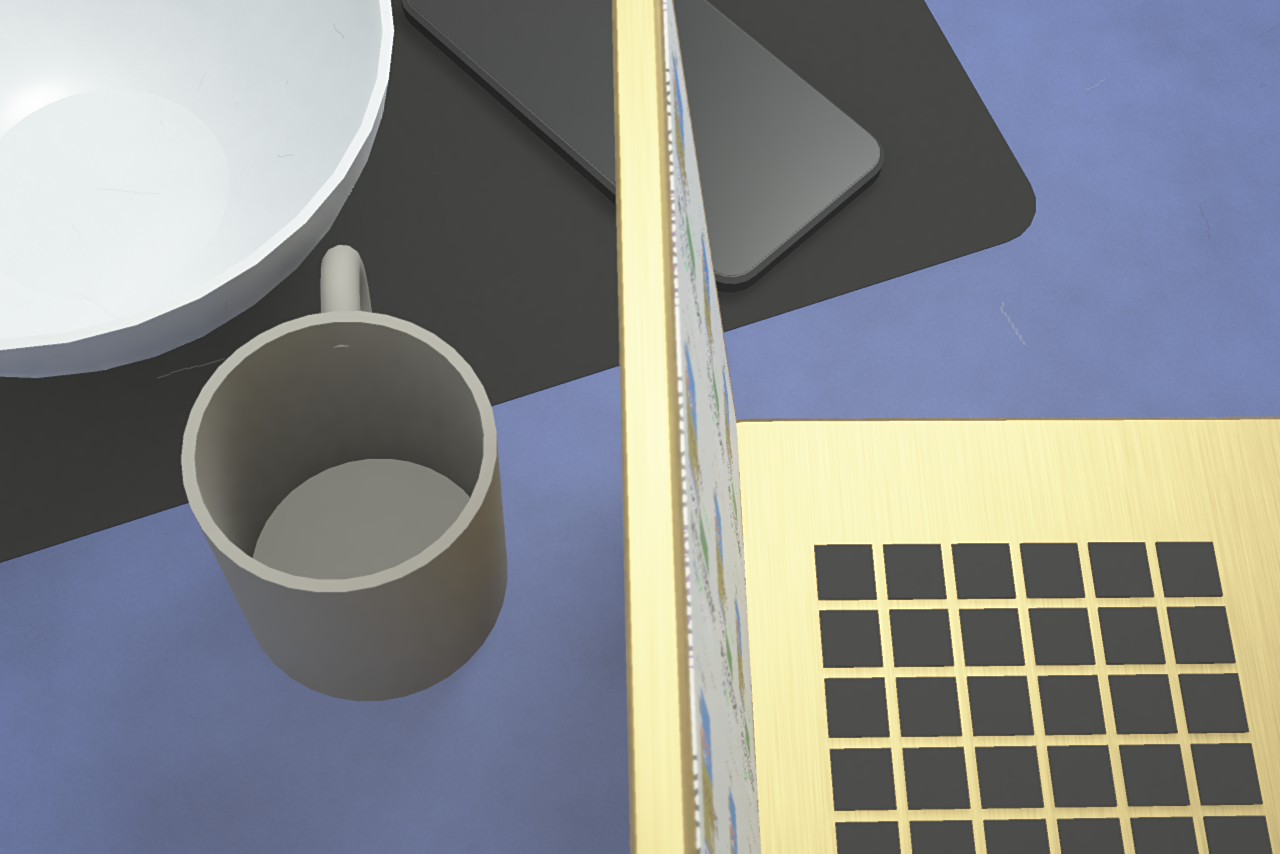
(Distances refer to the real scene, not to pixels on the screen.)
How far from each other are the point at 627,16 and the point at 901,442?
22.4 cm

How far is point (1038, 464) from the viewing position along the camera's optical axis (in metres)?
0.47

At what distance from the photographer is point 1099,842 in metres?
0.42

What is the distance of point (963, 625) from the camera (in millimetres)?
450

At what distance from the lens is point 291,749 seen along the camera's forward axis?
0.44m

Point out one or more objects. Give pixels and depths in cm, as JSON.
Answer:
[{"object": "mug", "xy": [352, 494], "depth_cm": 46.9}]

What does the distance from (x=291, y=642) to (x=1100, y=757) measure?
20.9 cm

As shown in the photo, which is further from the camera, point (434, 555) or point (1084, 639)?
point (1084, 639)

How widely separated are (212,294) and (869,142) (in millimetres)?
216

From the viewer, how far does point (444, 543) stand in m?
0.38

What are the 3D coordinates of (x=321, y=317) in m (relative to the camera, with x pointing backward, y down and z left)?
(-0.405, -0.027, 0.077)

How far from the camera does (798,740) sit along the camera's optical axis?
0.43 m

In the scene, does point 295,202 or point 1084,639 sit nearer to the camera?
point 1084,639

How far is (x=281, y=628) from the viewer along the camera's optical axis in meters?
0.41

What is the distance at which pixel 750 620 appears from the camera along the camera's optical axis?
0.45 m

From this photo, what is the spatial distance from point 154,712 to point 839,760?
7.11 inches

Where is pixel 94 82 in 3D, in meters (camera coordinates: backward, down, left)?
(-0.528, -0.109, 0.172)

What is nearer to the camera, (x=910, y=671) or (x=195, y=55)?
(x=910, y=671)
